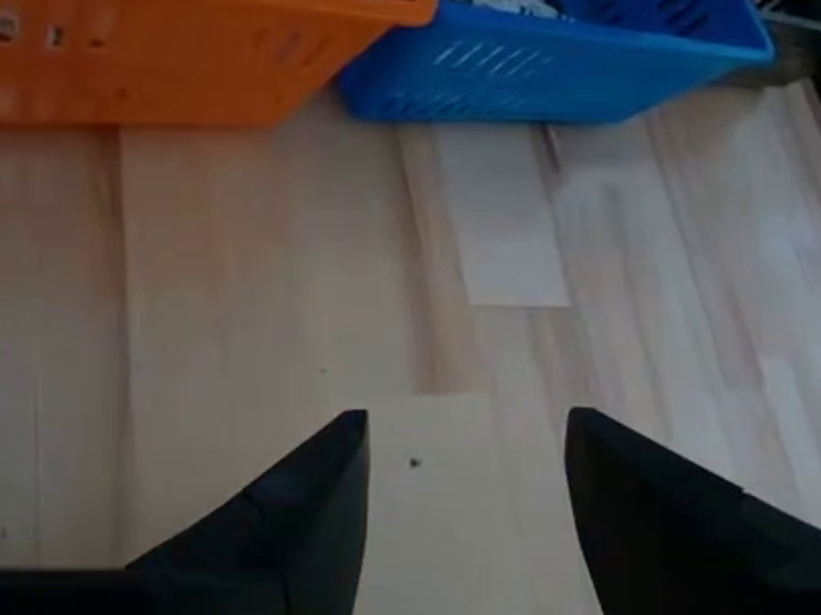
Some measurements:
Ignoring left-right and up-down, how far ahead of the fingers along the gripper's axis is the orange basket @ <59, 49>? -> 3.1 centimeters or so.
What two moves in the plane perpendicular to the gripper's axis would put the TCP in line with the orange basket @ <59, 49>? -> Shift 7.3 centimeters left and 6.1 centimeters up.
